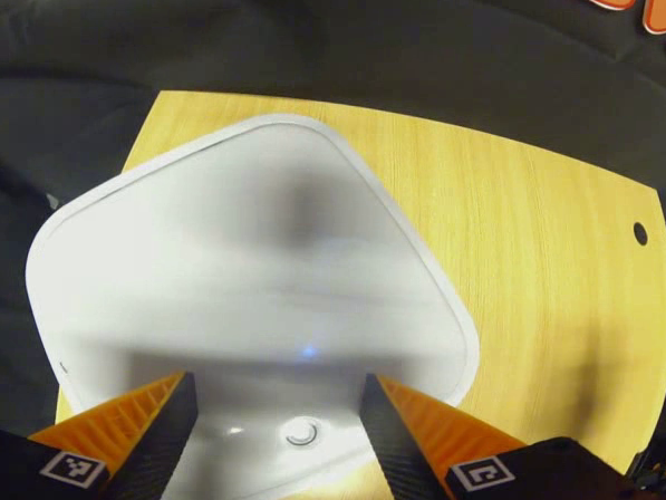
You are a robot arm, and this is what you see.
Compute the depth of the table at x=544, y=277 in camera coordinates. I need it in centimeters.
The camera is 51.7 cm from the table at x=544, y=277.
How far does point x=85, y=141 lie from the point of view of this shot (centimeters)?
Close to 50.3 cm.
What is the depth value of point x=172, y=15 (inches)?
It's about 11.5 in away.
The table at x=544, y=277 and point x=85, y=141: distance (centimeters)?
Best guess: 84.0 cm.
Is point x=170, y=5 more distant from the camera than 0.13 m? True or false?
true
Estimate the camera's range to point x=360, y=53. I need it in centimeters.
Estimated at 37.8 cm.
